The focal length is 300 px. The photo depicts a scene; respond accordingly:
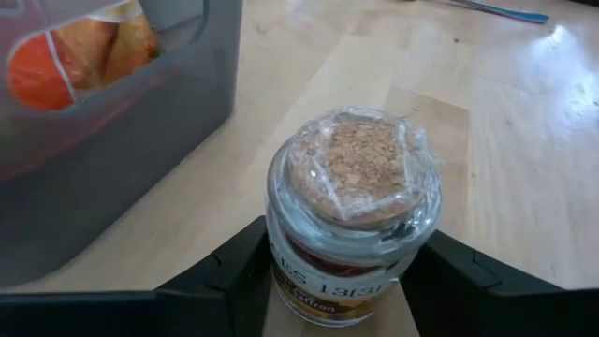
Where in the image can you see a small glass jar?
(351, 220)

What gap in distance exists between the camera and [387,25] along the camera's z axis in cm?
22.9

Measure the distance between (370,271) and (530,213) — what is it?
108mm

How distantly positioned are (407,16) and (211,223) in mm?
232

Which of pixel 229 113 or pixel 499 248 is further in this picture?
pixel 229 113

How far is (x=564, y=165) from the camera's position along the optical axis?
151mm

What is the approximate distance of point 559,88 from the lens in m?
0.200

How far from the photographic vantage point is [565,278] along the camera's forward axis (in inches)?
4.35

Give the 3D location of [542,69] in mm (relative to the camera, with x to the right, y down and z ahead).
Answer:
(172, -73, 214)

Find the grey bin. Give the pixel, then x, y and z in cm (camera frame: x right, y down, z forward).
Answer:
(113, 178), at (-6.5, 0.2, 10.3)

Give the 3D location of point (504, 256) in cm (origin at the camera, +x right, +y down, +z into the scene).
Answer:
(7.6, 3.2, 11.3)

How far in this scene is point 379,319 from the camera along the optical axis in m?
0.094

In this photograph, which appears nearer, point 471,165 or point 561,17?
point 471,165

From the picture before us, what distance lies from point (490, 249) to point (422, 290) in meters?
0.052

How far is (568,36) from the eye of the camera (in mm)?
258

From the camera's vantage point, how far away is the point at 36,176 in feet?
0.255

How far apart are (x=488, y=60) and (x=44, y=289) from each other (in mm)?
268

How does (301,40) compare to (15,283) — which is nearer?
(15,283)

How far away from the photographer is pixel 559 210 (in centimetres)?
13.2
